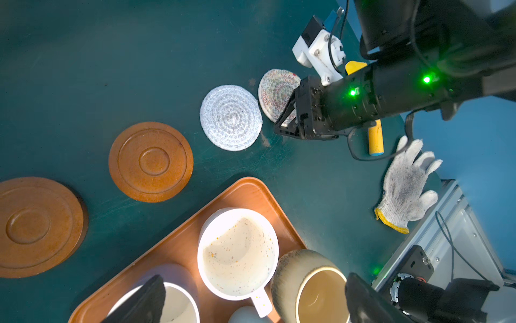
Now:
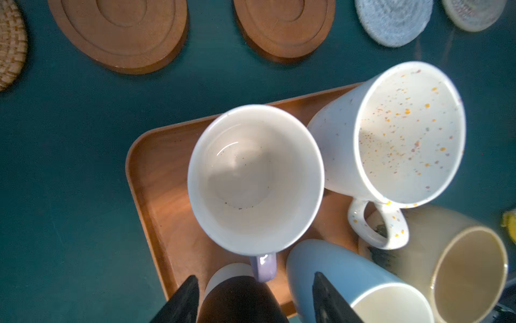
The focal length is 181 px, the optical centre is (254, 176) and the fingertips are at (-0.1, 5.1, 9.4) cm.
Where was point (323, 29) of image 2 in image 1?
[188, 166]
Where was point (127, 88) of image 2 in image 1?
[52, 279]
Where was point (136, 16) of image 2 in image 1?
[44, 228]
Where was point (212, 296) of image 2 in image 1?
out of view
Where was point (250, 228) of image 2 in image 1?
out of view
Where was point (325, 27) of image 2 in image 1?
[189, 164]
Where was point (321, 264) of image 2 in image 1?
out of view
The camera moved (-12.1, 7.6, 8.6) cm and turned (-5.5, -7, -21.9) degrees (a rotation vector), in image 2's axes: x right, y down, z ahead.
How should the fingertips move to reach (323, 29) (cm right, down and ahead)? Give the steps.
Same point in image 1: (188, 166)
Lens distortion: small
Corrected for the turn = (188, 166) rotated by (5.5, 7, 21.9) degrees = (222, 130)
Disparity in x = 222 - 323 = -101 px
Pixels from centre = 222 - 254 = -32 px
Depth = (focal length * move right - pixels from centre * move ahead) / disparity = (181 * (-12.1) - (-32) * 8.6) / (-101) = (-2190.1 - (-275.2)) / (-101) = -1914.9 / (-101) = 19.0 cm
Right of the camera ~ 7.3 cm
Down from the camera ~ -14.4 cm
From the fingertips = (right, down, depth) - fingertips = (7.3, -14.4, 19.0) - (-0.1, 5.1, 9.4) = (7.4, -19.5, 9.6) cm
Between the fingers? no
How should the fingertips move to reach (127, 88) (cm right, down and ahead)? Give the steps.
Same point in image 1: (52, 279)
Lens distortion: small, but non-square pixels can throw off triangulation
Estimated depth ~ 17.0 cm
Right of the camera ~ -11.9 cm
Down from the camera ~ -7.7 cm
From the fingertips = (right, down, depth) - fingertips = (-11.9, -7.7, 17.0) - (-0.1, 5.1, 9.4) = (-11.8, -12.8, 7.6) cm
Between the fingers? no
